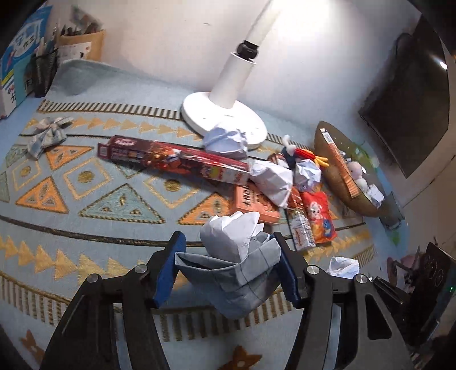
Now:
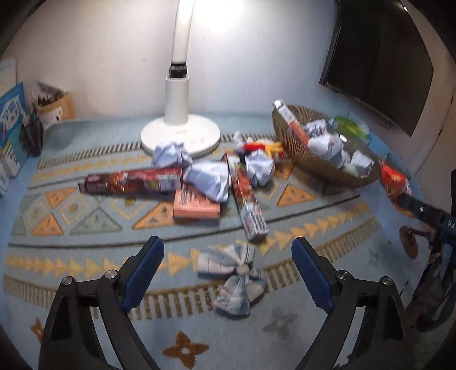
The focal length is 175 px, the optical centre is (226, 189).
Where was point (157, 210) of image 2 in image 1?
[208, 204]
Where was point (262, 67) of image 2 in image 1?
[313, 78]
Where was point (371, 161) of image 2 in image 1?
[383, 197]
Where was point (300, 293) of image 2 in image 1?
hidden
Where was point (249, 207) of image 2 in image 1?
[302, 219]
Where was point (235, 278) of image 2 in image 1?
hidden
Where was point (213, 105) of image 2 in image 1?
[256, 97]
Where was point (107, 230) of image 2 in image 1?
[140, 220]
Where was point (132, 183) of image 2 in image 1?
[184, 163]
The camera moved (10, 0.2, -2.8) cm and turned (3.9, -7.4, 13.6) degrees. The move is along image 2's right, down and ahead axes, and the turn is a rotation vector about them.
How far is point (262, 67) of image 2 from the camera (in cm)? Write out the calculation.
In image 1: (313, 78)
Lens distortion: too large to triangulate
Estimated depth ≈ 35.2 cm
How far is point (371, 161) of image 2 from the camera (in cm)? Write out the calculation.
In image 1: (383, 197)
Lens distortion: too large to triangulate
Estimated depth ≈ 26.6 cm
